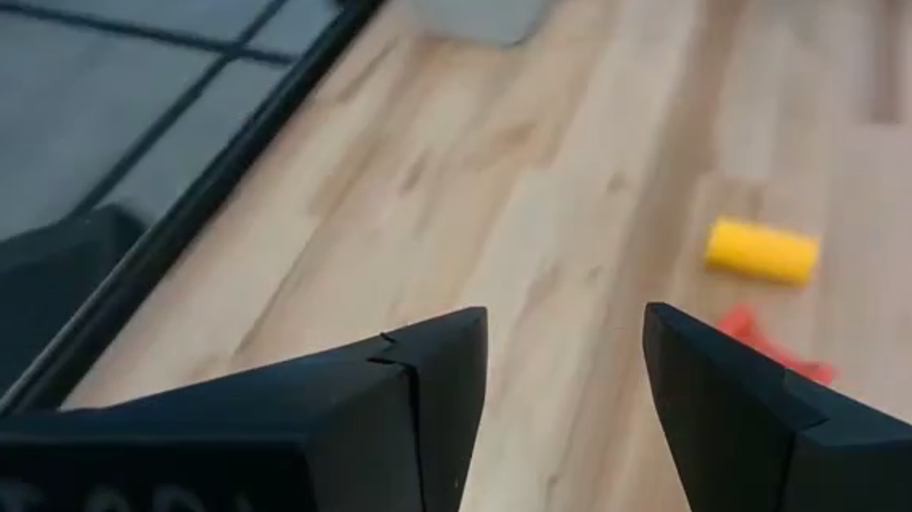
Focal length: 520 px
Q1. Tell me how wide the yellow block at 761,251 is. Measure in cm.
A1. Approximately 3.1 cm

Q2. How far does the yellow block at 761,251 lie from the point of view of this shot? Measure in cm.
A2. Approximately 32.0 cm

